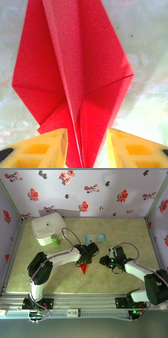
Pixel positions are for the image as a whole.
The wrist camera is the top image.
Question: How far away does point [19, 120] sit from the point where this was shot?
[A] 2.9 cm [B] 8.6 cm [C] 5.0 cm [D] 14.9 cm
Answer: [D] 14.9 cm

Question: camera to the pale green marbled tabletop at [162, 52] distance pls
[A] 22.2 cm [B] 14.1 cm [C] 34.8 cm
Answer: [B] 14.1 cm

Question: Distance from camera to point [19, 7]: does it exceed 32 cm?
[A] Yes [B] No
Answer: [B] No

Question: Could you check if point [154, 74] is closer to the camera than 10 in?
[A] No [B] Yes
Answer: [B] Yes

